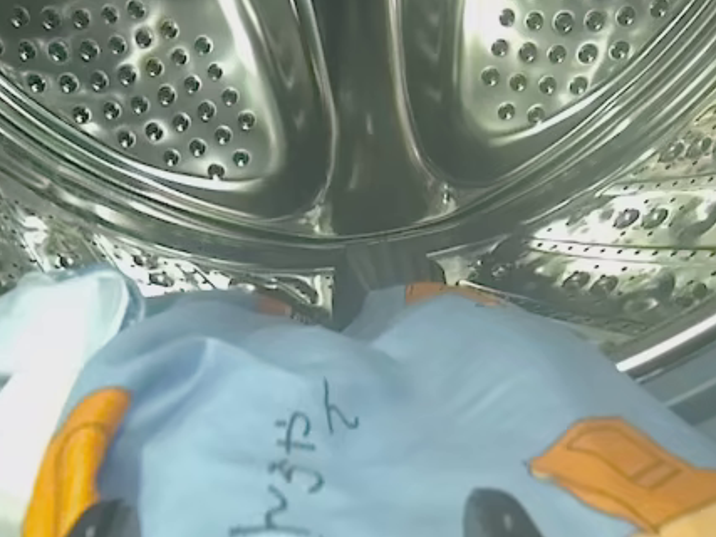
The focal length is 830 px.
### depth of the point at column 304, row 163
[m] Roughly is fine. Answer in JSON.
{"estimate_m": 0.43}

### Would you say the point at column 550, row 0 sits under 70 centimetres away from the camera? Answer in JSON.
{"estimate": true}

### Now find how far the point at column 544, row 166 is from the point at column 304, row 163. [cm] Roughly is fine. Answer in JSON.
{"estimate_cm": 12}

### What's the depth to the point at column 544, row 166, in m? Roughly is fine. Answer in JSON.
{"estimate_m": 0.43}

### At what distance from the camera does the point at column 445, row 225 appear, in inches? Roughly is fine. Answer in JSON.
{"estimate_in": 18}

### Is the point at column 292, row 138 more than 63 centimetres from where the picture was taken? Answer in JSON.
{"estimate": false}

